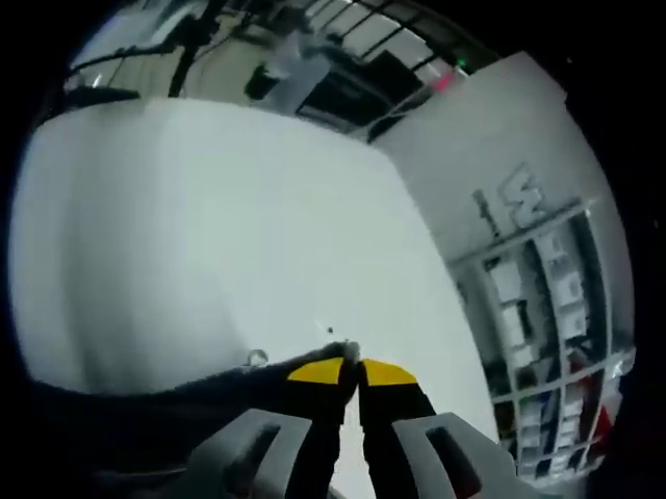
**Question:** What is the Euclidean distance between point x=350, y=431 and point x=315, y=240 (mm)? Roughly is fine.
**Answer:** Around 299 mm.

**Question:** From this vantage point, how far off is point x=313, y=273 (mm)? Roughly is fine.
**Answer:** Approximately 320 mm.

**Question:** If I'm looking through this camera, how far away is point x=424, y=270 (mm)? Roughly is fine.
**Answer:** The depth is 588 mm.

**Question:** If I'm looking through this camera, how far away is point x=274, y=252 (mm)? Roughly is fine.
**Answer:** It's 287 mm away.

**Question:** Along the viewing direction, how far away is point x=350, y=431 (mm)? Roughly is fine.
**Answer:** Depth: 240 mm.

